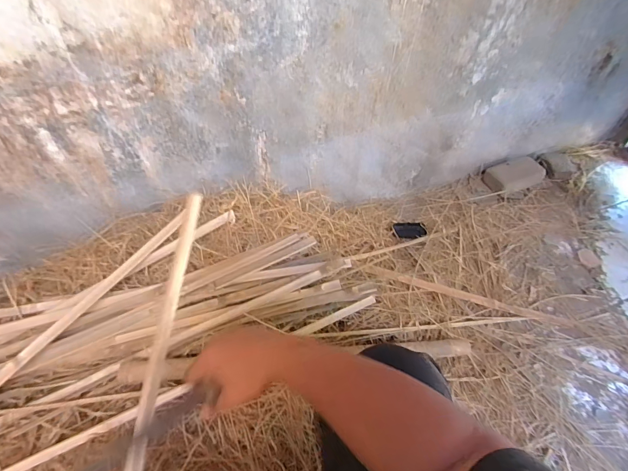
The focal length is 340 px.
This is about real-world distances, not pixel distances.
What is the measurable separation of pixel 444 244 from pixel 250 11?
809 mm

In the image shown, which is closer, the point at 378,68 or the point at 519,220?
the point at 378,68

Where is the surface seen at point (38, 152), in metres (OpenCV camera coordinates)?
(-0.545, -0.165, 0.702)

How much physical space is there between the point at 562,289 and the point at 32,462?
1294 mm

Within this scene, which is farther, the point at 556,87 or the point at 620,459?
the point at 556,87

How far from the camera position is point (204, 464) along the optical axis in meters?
0.678

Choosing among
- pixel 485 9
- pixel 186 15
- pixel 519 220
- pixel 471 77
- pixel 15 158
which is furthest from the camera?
pixel 519 220

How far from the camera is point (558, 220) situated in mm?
1109

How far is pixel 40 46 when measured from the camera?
1.895 ft

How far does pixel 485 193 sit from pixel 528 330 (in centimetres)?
50.1

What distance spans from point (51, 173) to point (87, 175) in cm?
6.3

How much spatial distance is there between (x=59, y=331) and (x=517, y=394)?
1.042 metres

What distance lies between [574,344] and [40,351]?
1252 millimetres

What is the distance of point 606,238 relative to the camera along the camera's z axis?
1.053 meters

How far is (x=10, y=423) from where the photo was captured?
0.727m

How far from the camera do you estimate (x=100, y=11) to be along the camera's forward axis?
567 millimetres

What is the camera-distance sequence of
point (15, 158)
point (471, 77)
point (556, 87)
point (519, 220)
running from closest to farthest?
point (15, 158) < point (471, 77) < point (556, 87) < point (519, 220)

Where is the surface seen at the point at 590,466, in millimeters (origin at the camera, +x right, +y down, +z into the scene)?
(579, 485, 701)

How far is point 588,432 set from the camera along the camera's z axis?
0.749 meters

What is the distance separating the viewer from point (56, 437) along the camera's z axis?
0.707 meters

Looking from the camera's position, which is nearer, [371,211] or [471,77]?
[471,77]

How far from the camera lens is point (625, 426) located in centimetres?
74.7

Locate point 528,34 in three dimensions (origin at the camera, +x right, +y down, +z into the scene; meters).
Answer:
(0.531, -0.497, 0.838)
